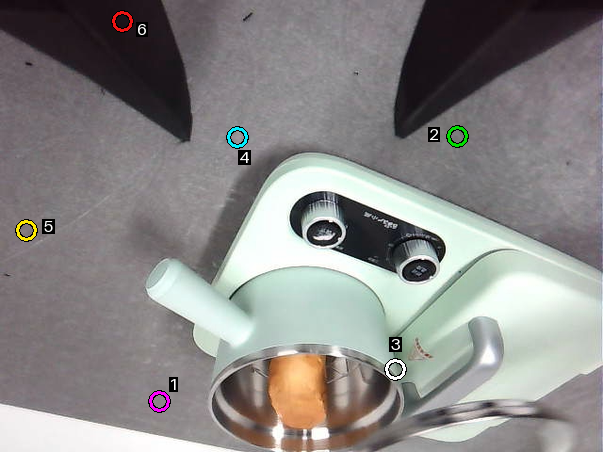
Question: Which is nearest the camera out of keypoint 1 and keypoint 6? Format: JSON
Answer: {"estimate": "keypoint 6"}

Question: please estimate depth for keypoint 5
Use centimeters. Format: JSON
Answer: {"estimate_cm": 40.8}

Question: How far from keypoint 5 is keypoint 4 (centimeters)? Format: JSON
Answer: {"estimate_cm": 23.2}

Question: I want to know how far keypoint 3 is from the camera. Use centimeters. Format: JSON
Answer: {"estimate_cm": 33.0}

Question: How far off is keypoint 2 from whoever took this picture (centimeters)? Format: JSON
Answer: {"estimate_cm": 34.6}

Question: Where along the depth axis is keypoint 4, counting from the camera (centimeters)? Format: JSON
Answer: {"estimate_cm": 34.7}

